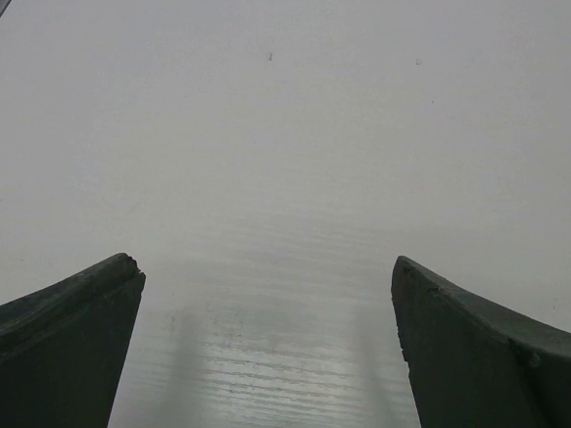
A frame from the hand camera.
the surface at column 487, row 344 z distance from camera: 83mm.
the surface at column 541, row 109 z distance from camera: 246mm.
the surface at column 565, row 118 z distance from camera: 242mm.
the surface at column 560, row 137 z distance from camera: 236mm.
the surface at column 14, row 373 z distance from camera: 76mm.
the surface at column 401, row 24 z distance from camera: 282mm.
